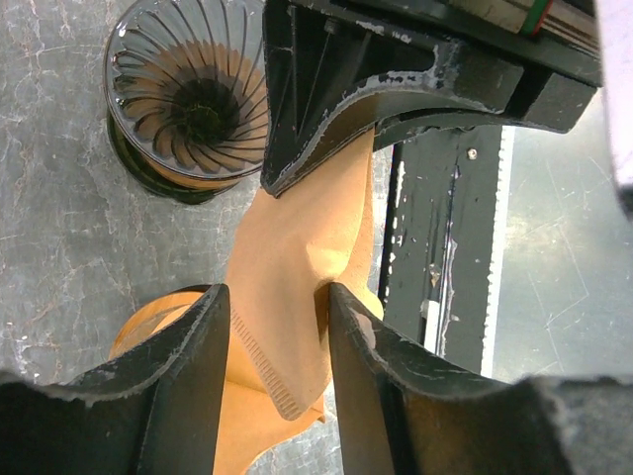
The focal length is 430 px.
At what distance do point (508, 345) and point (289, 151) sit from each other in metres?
0.388

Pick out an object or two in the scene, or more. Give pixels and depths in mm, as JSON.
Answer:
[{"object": "gray table", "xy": [5, 218], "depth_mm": 319}, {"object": "dripper", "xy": [188, 99], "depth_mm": 286}, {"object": "brown coffee filter", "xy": [302, 228], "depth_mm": 150}]

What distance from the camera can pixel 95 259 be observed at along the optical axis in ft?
1.112

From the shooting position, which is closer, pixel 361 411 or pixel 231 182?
pixel 361 411

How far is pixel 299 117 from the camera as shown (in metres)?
0.156

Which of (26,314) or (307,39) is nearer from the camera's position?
(307,39)

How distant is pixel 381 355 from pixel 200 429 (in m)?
0.043

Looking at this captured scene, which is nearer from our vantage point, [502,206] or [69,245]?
[69,245]

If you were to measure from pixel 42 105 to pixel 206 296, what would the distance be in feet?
1.007

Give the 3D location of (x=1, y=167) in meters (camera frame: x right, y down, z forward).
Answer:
(-0.251, -0.056, 0.319)

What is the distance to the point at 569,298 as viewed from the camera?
0.486 m

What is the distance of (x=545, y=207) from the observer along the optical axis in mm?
482

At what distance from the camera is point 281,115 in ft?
0.560

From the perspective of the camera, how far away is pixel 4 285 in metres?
0.317

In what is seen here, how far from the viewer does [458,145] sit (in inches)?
17.66

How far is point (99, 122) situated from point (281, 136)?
24.8cm

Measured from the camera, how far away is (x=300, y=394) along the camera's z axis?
0.144 meters

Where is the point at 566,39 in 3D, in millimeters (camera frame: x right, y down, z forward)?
(52, -41, 93)
